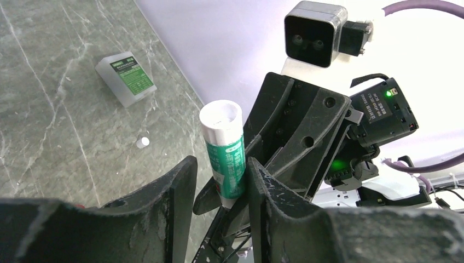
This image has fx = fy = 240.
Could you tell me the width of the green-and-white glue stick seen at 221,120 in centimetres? Around 1.8 centimetres.
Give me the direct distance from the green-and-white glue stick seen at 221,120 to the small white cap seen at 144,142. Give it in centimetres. Around 44.8 centimetres.
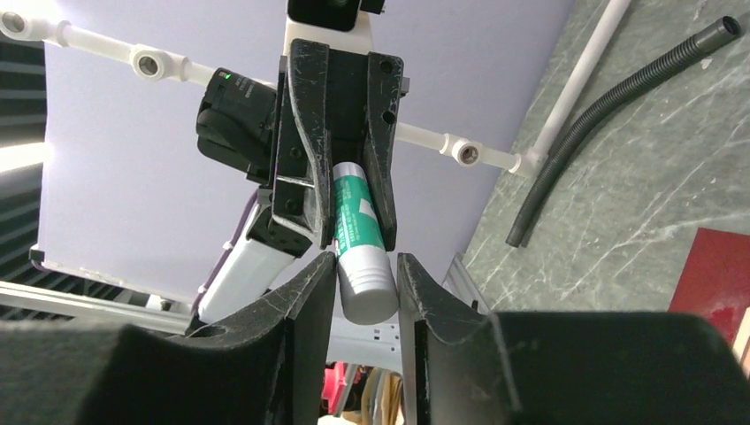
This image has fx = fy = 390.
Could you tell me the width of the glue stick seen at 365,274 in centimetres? Around 1.8 centimetres.
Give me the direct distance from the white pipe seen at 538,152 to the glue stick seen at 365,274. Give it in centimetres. Around 56.6 centimetres.
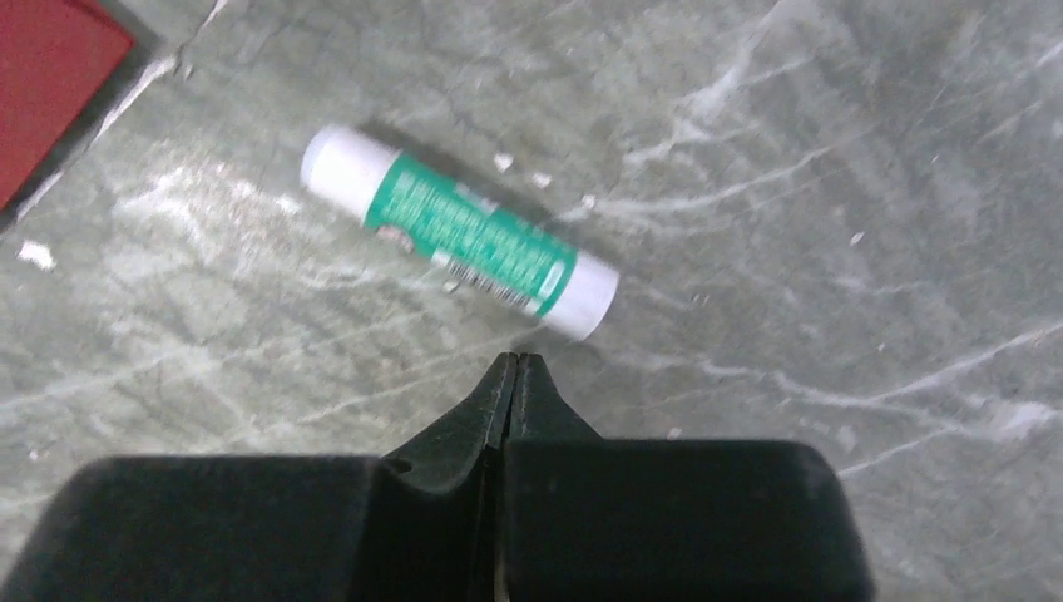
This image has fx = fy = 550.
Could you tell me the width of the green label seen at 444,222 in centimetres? Around 1.9 centimetres.
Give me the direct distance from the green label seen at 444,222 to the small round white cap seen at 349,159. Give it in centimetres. Around 2.5 centimetres.
